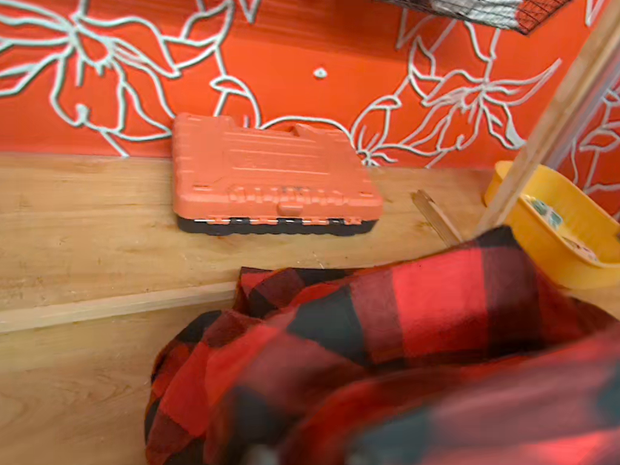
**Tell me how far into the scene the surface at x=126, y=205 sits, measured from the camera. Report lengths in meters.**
~0.505 meters

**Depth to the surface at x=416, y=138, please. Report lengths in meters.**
~0.762 meters

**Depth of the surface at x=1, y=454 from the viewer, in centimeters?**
~29.2 centimeters

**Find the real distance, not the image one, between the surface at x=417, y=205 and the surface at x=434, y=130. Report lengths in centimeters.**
~18.1 centimeters

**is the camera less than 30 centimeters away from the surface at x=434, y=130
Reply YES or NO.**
NO

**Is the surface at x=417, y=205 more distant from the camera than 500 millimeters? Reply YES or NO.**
YES

